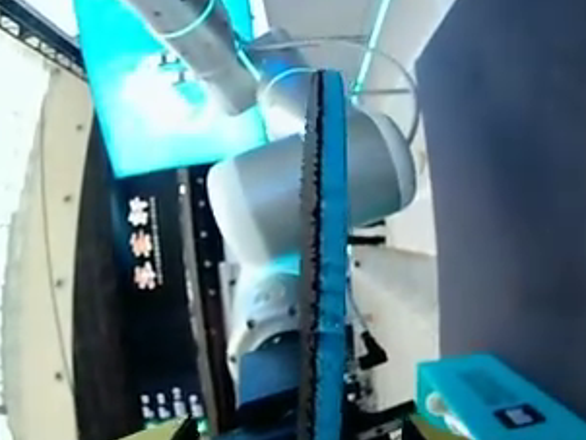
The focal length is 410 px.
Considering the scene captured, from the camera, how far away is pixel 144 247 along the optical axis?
676.3cm

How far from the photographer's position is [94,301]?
609.1cm

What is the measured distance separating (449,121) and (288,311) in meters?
0.636

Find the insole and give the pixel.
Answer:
(323, 377)

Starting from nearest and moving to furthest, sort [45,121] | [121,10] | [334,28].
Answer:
[121,10], [334,28], [45,121]

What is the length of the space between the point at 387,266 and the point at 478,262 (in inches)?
178.28

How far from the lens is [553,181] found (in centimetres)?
43.1

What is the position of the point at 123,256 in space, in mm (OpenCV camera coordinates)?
(-2951, 587, 6699)

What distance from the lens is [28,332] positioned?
4749 mm

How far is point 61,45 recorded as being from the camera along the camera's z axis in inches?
186.06

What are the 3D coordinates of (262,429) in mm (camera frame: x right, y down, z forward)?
(-18, 119, 212)

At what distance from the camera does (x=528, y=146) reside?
1.592ft

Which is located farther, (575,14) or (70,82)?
(70,82)

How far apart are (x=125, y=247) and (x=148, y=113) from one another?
5.802 m

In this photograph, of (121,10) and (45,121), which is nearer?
(121,10)

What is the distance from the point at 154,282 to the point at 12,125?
3603 millimetres

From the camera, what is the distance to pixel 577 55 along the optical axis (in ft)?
1.120

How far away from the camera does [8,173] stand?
454.7cm
